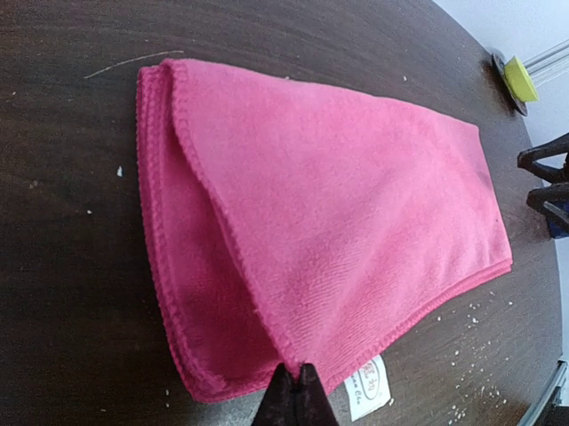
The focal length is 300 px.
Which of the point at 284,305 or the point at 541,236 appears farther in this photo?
the point at 541,236

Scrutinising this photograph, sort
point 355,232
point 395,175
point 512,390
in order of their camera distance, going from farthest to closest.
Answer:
point 512,390, point 395,175, point 355,232

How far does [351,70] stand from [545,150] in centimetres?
18.7

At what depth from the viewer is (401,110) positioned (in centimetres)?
19.5

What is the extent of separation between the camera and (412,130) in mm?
197

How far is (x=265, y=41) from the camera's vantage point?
169mm

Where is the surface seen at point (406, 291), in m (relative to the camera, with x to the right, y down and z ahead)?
(0.064, 0.039, 0.157)

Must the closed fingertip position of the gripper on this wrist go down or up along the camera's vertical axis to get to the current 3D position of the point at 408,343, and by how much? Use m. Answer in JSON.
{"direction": "down", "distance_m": 0.026}

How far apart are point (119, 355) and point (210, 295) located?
1.80 inches

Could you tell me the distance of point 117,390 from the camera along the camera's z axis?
91 mm

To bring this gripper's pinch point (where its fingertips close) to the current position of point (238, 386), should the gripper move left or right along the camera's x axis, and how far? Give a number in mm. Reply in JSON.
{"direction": "left", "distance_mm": 22}

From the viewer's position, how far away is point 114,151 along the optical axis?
0.111 meters

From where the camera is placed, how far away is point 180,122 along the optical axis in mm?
112

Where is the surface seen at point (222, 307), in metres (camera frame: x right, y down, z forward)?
(-0.027, 0.033, 0.109)

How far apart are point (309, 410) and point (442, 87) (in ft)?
1.135

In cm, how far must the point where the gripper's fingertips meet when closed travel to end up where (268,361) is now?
1.8

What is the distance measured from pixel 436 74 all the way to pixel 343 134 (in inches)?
9.05

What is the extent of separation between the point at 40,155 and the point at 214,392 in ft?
0.400

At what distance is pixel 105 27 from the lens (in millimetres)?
117

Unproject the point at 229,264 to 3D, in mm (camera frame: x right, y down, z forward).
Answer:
(-24, 16, 113)

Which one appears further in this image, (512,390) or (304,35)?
(512,390)

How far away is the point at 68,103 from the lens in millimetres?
103

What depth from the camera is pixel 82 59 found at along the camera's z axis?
108mm

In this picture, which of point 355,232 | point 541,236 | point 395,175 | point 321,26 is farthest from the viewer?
point 541,236

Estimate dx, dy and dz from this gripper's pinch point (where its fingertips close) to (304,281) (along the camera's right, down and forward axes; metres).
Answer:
(0.004, -0.029, 0.024)

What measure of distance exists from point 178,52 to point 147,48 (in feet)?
0.058

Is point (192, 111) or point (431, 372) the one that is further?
point (431, 372)
